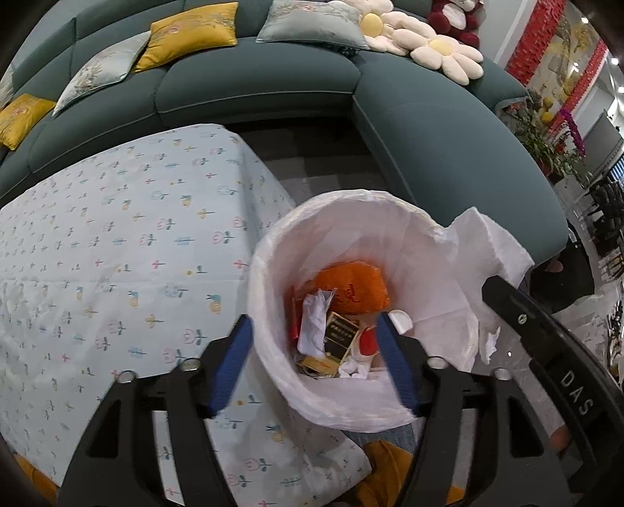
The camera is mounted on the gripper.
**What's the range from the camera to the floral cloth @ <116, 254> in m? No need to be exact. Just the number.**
0.22

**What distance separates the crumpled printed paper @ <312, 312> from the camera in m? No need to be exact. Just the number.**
0.35

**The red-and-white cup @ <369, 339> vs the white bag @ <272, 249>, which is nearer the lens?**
white bag

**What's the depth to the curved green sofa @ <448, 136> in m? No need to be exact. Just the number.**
0.50

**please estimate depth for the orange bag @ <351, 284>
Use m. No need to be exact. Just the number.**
0.39

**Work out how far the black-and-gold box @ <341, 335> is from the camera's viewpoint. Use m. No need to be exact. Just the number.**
0.35

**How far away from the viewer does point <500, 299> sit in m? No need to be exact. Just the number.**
0.10

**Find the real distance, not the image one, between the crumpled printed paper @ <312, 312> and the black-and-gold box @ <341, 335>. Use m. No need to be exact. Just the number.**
0.06

